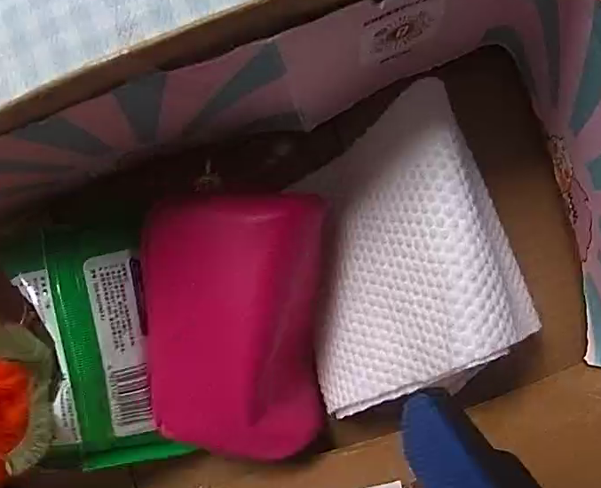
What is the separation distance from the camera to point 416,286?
18.1cm

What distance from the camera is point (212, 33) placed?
0.128 metres

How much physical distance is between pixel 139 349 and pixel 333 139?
11.4cm

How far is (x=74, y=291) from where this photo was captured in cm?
19.6

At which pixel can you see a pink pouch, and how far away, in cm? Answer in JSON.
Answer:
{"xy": [231, 316], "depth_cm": 18.7}

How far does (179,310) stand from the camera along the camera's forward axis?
194 mm

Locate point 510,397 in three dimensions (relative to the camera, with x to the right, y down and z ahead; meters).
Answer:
(0.088, 0.061, 0.206)

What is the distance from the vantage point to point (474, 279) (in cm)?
17.3

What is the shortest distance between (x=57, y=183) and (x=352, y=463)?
6.34 inches

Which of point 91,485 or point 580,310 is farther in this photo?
point 91,485

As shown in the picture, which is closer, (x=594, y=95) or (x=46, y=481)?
(x=594, y=95)

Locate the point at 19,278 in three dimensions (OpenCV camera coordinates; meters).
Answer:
(-0.110, 0.014, 0.194)

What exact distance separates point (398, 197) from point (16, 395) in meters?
0.165

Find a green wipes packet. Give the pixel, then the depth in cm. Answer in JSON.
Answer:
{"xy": [102, 334], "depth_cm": 19.8}

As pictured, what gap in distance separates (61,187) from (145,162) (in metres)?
0.037

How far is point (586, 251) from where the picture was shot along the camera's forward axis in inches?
7.65

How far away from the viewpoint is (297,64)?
0.497ft

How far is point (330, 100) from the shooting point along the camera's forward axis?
0.190m

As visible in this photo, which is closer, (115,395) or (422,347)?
(422,347)
